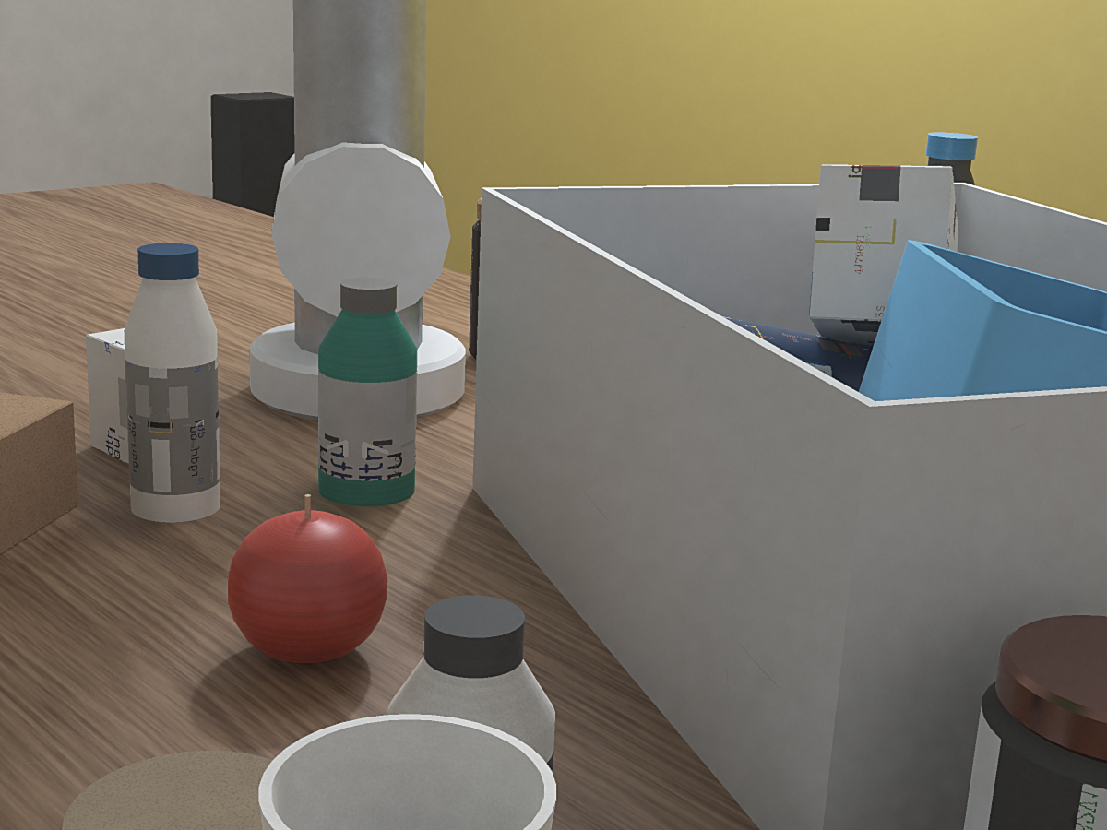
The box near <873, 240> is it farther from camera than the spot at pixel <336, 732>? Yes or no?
Yes.
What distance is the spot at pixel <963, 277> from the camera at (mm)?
597 millimeters.
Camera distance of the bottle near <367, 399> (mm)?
816 millimeters.
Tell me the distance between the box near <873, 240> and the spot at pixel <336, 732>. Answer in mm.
420 millimeters.
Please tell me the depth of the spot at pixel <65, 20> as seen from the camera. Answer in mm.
3468 millimeters.
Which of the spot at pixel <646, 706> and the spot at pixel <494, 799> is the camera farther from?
The spot at pixel <646, 706>.
